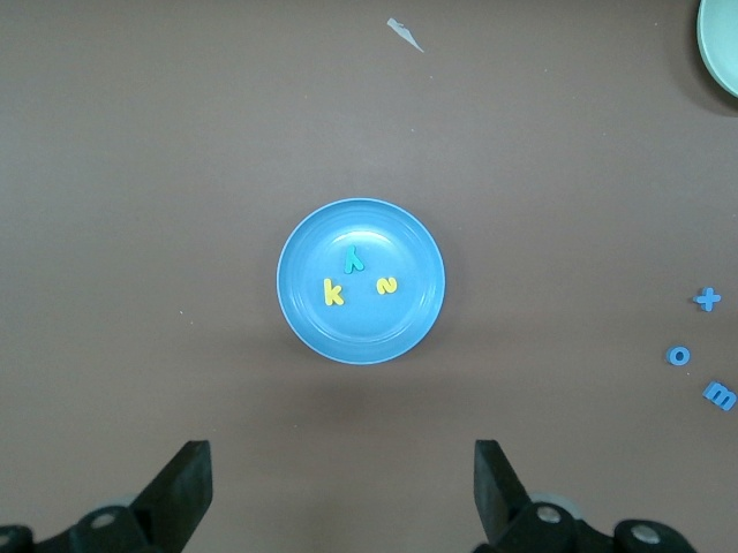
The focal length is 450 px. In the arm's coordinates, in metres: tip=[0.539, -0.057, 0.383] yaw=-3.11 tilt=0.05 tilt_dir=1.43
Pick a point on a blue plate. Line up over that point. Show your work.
Blue plate: pixel (360, 270)
Where the gripper would land: (366, 290)
Offset right in the picture ≈ -0.007 m
Offset up in the picture ≈ 0.024 m
Picture right, in the arm's axes = (cos(yaw), sin(yaw)) = (cos(-3.11), sin(-3.11)) = (-1.000, -0.032)
Picture up, in the arm's axes = (-sin(yaw), cos(yaw)) = (0.032, -1.000)
Move = offset right · picture right + offset up · picture up = -0.007 · (-1.000, -0.032) + 0.024 · (0.032, -1.000) = (0.008, -0.024) m
Goal = tip + move = (0.539, -0.057) + (0.008, -0.024) = (0.547, -0.081) m
Length of the move = √(0.008² + (-0.024)²) = 0.025 m
Lined up before the move (within 0.02 m)? 0.025 ≥ 0.02, so no
